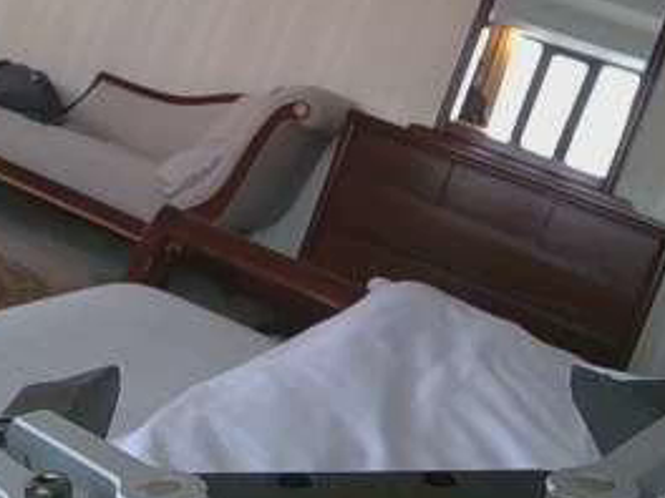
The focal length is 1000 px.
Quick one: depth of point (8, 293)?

290.2 cm

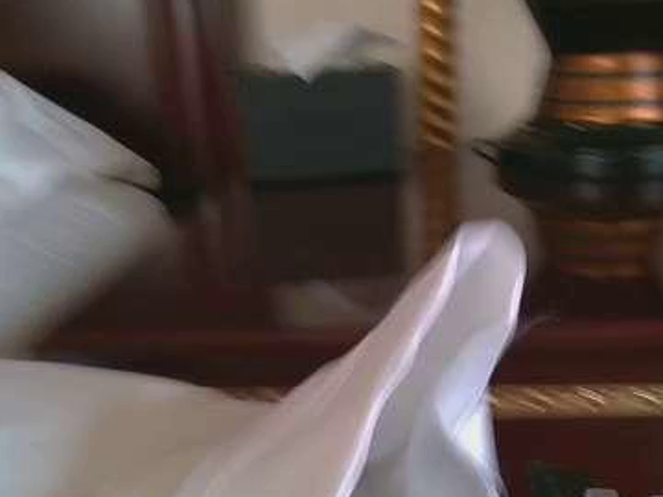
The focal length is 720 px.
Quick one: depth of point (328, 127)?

71.7 cm

